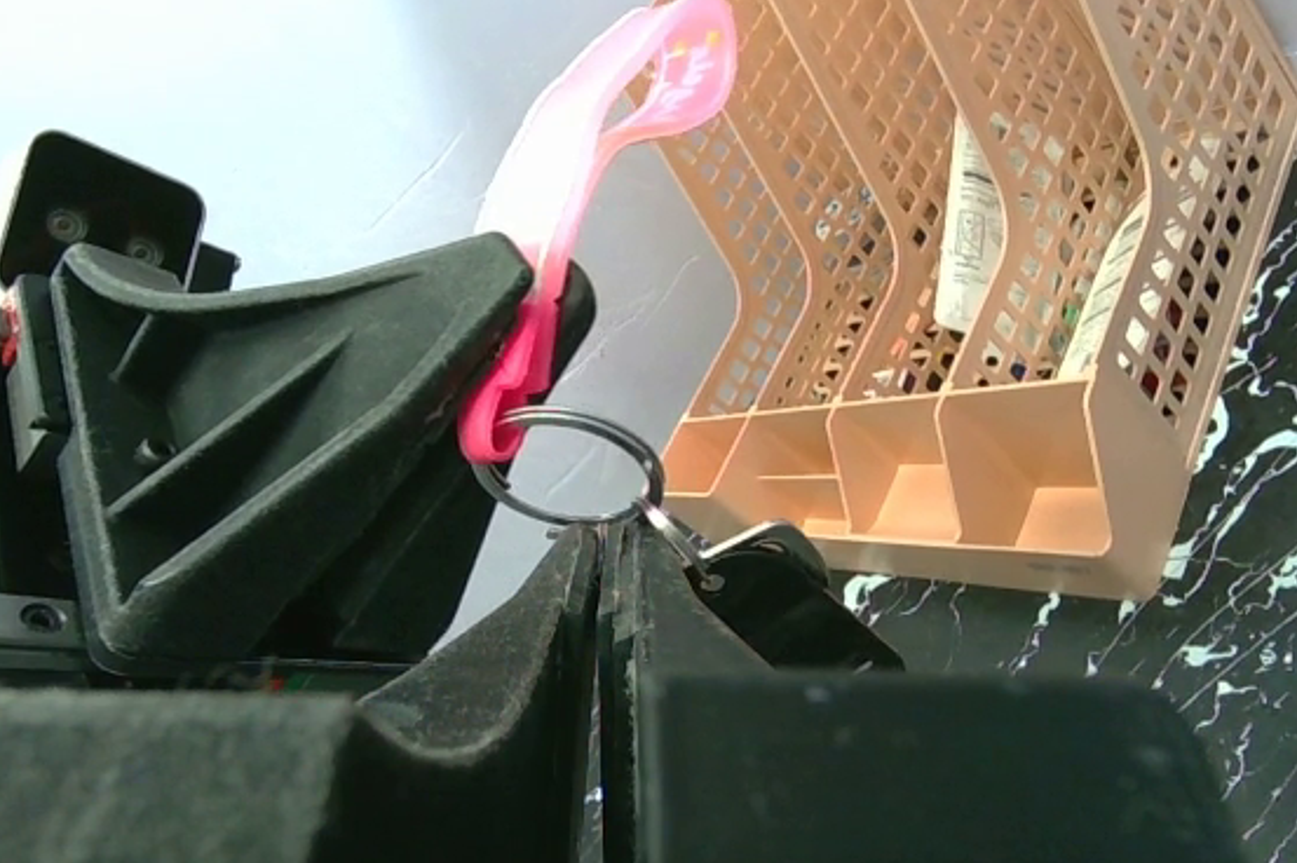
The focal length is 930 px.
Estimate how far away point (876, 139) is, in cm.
56.4
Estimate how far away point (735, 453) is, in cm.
58.8
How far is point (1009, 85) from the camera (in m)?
0.502
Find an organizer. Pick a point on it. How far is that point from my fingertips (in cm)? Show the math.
Where the fingertips would meet: at (605, 539), depth ≈ 14.9 cm
Organizer: at (880, 22), depth ≈ 56.2 cm
Forward = object depth - fingertip depth = 56.2 - 14.9 = 41.3 cm
Right of the fingertips ≈ 14.6 cm
Down from the fingertips ≈ -27.0 cm
Straight-line distance = √(forward² + right² + down²) = √(41.3² + 14.6² + (-27.0)²) = 51.5 cm
